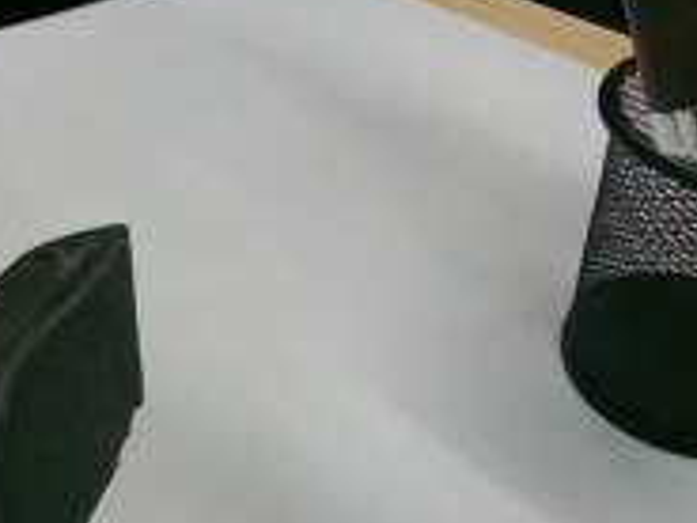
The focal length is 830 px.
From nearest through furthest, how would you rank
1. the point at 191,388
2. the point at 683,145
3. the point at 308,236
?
the point at 683,145 → the point at 191,388 → the point at 308,236

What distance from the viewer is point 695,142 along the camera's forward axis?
0.517ft

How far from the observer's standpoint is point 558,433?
25.7 cm

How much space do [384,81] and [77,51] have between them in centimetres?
17.5

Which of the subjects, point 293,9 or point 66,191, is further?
point 293,9

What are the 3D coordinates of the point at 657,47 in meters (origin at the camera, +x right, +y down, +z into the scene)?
(0.059, -0.041, 0.153)

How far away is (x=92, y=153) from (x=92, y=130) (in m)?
0.021

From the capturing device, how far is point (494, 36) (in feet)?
1.596

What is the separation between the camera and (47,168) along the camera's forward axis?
0.372m

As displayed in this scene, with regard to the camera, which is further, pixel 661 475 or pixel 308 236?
pixel 308 236

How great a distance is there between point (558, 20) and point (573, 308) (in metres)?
0.334

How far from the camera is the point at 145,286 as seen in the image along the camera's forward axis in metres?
0.311

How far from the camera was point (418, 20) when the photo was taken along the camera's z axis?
501 millimetres

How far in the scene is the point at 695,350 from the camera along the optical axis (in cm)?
22.8

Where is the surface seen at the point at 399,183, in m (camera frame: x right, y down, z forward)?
(0.023, -0.035, 0.364)

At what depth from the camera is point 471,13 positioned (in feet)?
1.823

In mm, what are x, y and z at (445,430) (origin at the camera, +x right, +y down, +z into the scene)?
(30, 52, 258)

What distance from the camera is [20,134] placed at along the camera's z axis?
39.4 centimetres

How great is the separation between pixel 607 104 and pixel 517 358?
0.320 ft

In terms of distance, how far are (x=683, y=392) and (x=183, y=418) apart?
0.151 m

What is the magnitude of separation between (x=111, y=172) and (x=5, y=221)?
0.051 m

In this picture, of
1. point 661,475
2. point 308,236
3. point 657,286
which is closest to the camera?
point 657,286

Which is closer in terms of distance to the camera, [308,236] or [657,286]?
[657,286]
